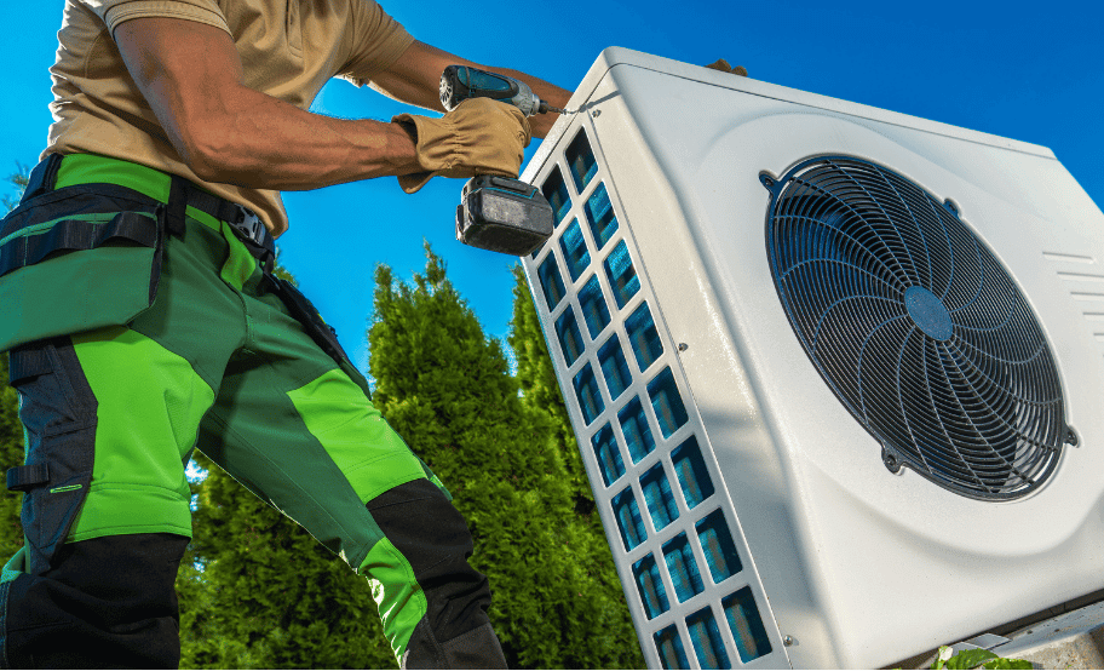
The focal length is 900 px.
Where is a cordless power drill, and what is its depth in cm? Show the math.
Pixel: (492, 194)
Edge pixels: (479, 70), (513, 254)
Size in pixels = sqrt((513 - 479)^2 + (254 - 70)^2) = 187 px
True size: about 20.8 cm
Distance from the camera = focal length * true size / size in pixels = 900 * 20.8 / 187 = 100.1 cm
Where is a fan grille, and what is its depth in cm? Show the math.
Pixel: (915, 328)
Edge pixels: (792, 168), (1036, 486)
Size in pixels = sqrt((1036 - 792)^2 + (486 - 168)^2) = 401 px
True size: about 55.8 cm
Distance from the camera = focal length * true size / size in pixels = 900 * 55.8 / 401 = 125.2 cm
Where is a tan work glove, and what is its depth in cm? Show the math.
Pixel: (467, 142)
Edge pixels: (398, 176), (529, 128)
Size in pixels = sqrt((529 - 398)^2 + (176 - 128)^2) = 140 px
True size: about 15.2 cm
Distance from the camera = focal length * true size / size in pixels = 900 * 15.2 / 140 = 97.7 cm
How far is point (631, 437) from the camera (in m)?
1.228
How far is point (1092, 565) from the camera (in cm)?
122.6
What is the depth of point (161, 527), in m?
0.799
